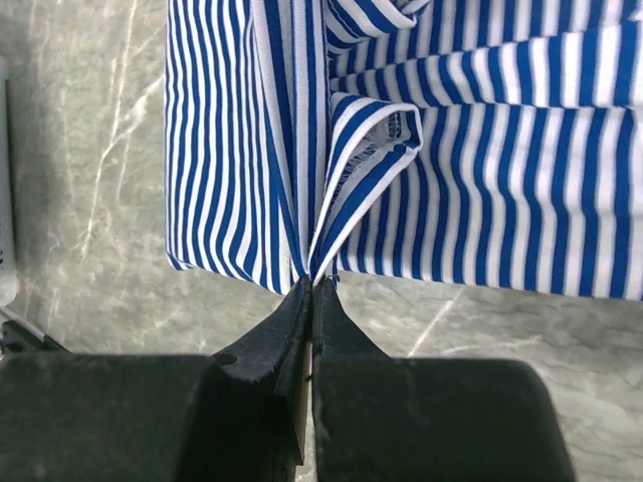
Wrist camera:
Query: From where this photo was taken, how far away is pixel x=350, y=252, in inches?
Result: around 7.9 inches
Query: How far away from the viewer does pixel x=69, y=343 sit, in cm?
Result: around 41.5 centimetres
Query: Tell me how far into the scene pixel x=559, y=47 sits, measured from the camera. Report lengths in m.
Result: around 0.138 metres
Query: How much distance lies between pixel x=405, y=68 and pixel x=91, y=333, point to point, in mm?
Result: around 383 millimetres
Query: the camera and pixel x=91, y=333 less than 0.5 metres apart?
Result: yes
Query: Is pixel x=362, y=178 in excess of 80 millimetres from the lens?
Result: yes
